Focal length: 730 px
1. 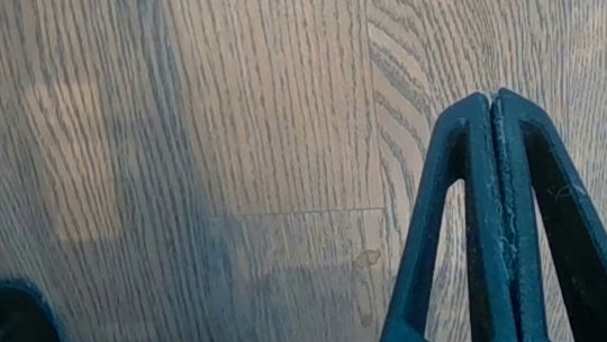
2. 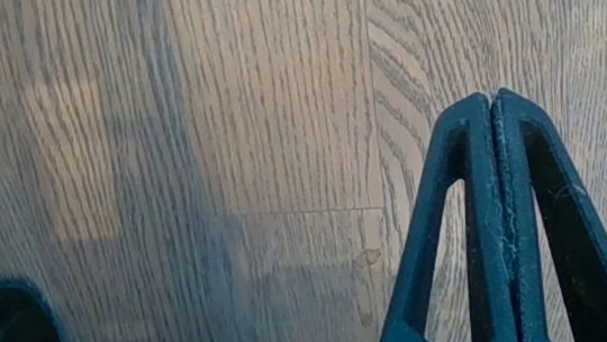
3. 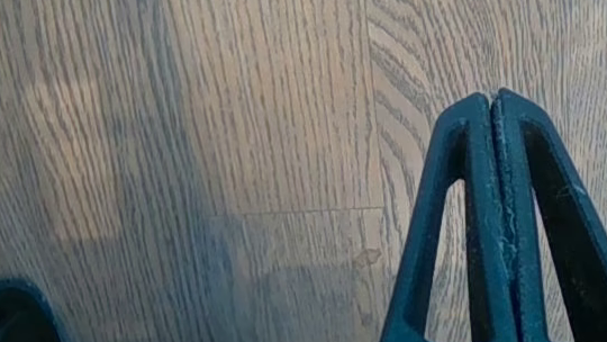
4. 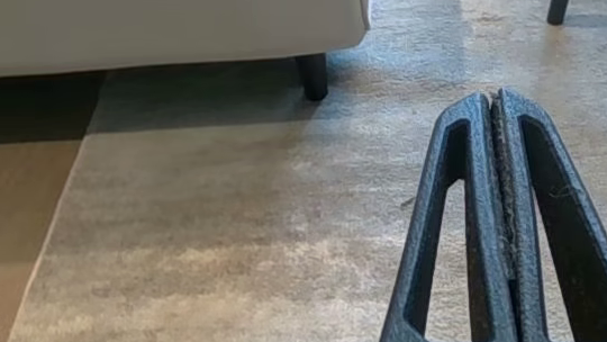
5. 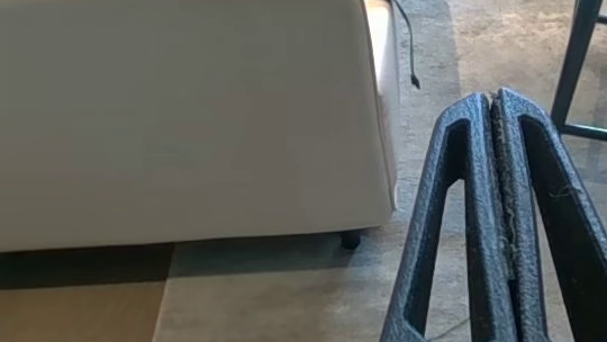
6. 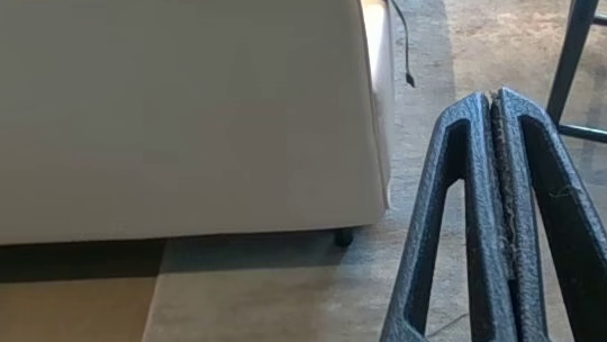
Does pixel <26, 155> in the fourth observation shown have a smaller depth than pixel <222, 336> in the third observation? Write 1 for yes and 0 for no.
0
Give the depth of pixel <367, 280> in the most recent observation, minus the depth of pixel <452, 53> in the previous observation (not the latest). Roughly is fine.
-335 mm
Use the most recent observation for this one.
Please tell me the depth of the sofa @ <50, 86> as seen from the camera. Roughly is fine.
997 mm
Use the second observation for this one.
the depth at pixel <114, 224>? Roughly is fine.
537 mm
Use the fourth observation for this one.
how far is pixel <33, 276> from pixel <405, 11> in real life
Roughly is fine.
658 mm
